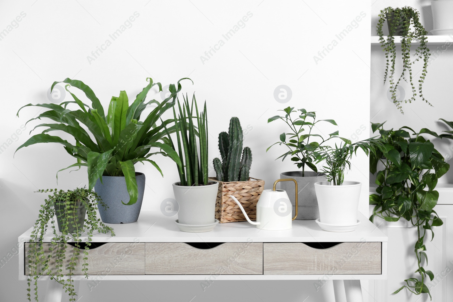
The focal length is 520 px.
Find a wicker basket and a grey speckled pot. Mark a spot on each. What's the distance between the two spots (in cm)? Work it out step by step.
Wicker basket: pixel (242, 195), depth ≈ 170.6 cm
Grey speckled pot: pixel (116, 197), depth ≈ 166.4 cm
Offset in the image plane ≈ 40.8 cm
Depth offset = 170.6 − 166.4 = 4.2 cm
Straight-line distance = √(offset in the image plane² + depth offset²) = √(40.8² + 4.2²) = 41.0 cm
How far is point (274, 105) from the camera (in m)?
1.921
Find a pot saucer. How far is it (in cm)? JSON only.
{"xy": [337, 227], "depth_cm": 159.4}
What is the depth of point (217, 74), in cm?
191.5
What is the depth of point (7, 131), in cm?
189.0
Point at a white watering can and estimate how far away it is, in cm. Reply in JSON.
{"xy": [273, 209], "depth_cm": 161.8}
